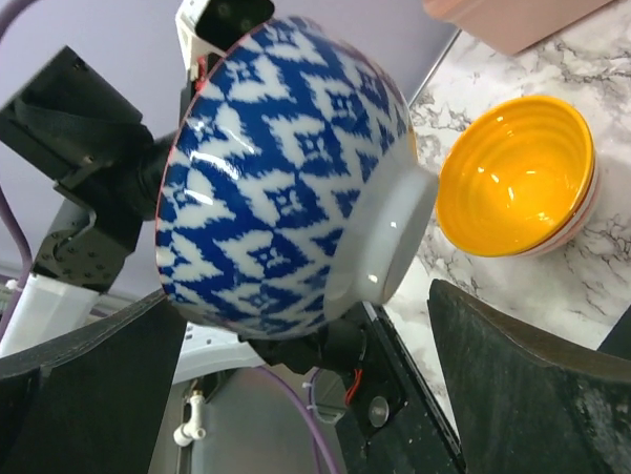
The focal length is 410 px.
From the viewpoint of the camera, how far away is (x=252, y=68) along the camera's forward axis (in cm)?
10.6

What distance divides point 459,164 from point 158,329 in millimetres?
302

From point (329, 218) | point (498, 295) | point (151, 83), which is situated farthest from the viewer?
point (151, 83)

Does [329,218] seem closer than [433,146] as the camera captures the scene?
Yes

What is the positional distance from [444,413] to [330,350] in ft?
0.434

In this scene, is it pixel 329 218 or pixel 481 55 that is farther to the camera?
pixel 481 55

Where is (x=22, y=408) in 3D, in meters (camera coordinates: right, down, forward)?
(-0.049, 0.028, 0.068)

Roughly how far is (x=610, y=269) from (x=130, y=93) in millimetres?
571

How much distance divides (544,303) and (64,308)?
1.235ft

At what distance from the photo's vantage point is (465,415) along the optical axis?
0.361ft

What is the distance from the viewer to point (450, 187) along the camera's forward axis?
351 mm

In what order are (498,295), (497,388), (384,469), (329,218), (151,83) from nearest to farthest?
(497,388) < (329,218) < (498,295) < (384,469) < (151,83)

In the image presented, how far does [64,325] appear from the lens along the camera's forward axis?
328 millimetres

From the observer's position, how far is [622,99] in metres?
0.322

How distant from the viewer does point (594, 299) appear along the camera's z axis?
0.290 meters

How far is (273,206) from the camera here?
105 mm

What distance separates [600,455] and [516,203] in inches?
12.22

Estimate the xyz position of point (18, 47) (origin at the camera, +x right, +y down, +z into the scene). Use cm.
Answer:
(-35.9, -22.8, 49.9)

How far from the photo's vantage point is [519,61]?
0.432 metres

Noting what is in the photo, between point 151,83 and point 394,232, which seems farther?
point 151,83

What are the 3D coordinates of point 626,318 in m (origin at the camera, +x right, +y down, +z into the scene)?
(0.158, 0.042, 0.204)

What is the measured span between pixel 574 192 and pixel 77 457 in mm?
327

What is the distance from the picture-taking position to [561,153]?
0.303 metres
